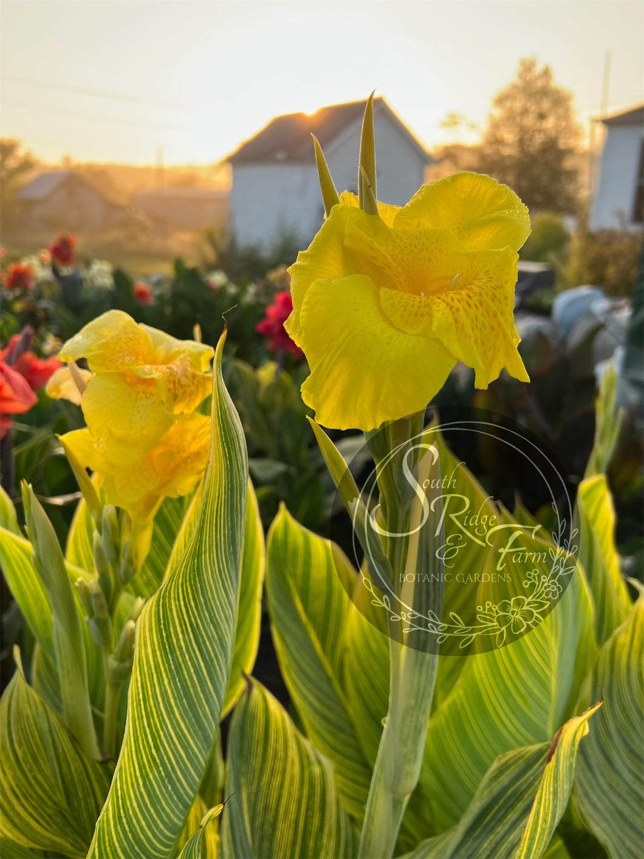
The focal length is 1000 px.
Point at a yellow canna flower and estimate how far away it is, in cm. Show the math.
Position in the image: (409, 299)
Edge pixels: (305, 402), (512, 191)
Span in pixels = sqrt((512 - 305)**2 + (402 - 191)**2) = 296 px
Real span ~ 12.2 cm
Depth = focal length * real span / span in pixels = 1000 * 12.2 / 296 = 41.2 cm
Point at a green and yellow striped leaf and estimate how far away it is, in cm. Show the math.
Position in the image: (315, 646)
Edge pixels: (284, 509), (351, 813)
Span in pixels = sqrt((351 - 284)**2 + (813 - 509)**2) = 311 px
Real span ~ 21.5 cm
Depth = focal length * real span / span in pixels = 1000 * 21.5 / 311 = 69.1 cm
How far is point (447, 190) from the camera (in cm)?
42.9
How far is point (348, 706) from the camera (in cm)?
67.9
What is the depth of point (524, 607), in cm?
51.3
